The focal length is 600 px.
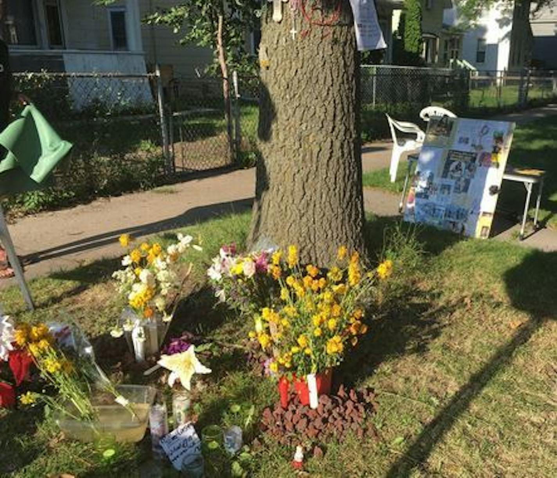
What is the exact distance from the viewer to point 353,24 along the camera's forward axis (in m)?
3.90

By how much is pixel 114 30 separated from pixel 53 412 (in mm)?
17051

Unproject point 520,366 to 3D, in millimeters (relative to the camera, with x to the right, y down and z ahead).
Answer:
(1392, 732, 3436)

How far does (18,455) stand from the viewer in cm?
268

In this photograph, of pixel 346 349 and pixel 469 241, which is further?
pixel 469 241

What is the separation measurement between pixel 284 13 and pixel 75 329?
7.65 ft

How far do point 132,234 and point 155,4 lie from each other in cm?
1555

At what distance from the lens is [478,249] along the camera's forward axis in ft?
17.0

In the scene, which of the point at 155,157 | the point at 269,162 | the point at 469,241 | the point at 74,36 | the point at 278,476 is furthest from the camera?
the point at 74,36

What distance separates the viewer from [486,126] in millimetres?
5727

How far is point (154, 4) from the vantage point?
1909 centimetres

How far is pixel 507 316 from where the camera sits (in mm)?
3992

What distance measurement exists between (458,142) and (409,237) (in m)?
1.24

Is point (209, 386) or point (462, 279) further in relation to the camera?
point (462, 279)

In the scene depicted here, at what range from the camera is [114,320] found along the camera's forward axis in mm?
3854

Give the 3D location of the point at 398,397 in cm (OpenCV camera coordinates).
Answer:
(63, 83, 313)

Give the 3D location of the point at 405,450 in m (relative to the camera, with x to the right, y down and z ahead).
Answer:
(0.58, 0.97, 2.74)

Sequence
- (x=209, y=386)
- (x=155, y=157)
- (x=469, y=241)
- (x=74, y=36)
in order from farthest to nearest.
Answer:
1. (x=74, y=36)
2. (x=155, y=157)
3. (x=469, y=241)
4. (x=209, y=386)

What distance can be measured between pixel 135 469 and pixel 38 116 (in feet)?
7.13

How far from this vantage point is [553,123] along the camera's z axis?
14.7 metres

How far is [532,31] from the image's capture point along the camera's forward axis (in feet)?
153

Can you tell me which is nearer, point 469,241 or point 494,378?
point 494,378

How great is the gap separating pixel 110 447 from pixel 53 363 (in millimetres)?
465
